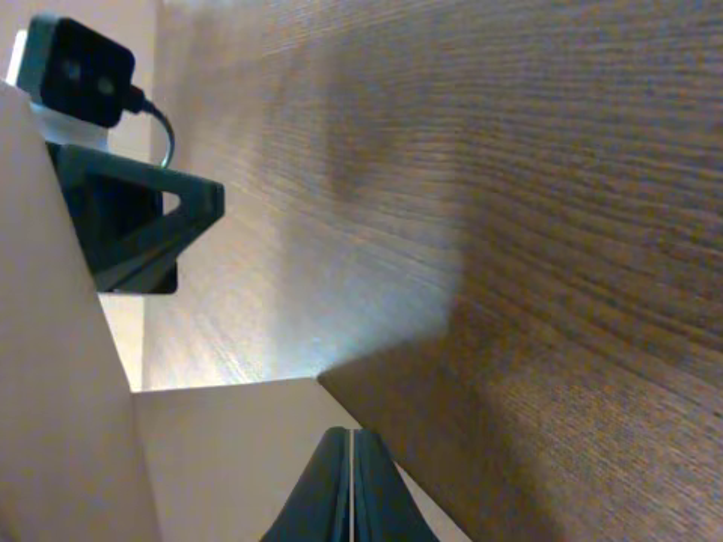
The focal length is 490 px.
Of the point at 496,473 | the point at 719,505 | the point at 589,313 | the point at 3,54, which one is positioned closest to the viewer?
the point at 719,505

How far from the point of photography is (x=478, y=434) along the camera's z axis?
171mm

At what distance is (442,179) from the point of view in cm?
18.7

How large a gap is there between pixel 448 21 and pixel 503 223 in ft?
0.271

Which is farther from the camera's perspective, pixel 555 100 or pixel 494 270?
pixel 494 270

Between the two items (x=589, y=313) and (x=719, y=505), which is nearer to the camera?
(x=719, y=505)

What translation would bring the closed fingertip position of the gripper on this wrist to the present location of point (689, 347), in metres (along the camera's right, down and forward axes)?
(0.078, -0.017, 0.019)

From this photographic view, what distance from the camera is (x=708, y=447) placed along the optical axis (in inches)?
4.35

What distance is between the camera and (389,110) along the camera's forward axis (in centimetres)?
21.6

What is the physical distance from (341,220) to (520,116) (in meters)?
0.119

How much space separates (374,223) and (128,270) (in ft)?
0.375

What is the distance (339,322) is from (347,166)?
81 mm

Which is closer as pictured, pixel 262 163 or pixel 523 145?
pixel 523 145

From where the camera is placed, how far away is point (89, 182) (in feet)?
0.715

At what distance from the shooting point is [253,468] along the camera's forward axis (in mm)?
185

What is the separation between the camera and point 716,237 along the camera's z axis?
0.109 metres

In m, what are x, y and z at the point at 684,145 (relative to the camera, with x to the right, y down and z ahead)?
(0.076, -0.029, 0.114)

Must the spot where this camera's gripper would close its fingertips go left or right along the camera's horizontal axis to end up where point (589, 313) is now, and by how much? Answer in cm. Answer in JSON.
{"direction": "right", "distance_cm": 6.4}

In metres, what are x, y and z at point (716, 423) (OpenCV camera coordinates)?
(0.079, 0.034, 0.109)

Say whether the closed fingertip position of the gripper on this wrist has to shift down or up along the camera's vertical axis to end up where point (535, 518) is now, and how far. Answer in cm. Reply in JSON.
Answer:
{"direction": "down", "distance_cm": 4.2}

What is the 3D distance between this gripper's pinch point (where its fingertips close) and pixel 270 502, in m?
0.090

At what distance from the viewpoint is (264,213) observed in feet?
1.160

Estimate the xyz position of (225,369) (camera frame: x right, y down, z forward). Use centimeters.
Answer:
(-12.3, 8.9, 44.0)

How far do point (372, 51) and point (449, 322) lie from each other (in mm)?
133

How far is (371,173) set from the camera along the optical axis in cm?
23.0

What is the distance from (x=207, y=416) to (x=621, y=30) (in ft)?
0.685

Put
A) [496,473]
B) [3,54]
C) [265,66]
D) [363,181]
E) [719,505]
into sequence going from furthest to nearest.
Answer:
[3,54] → [265,66] → [363,181] → [496,473] → [719,505]
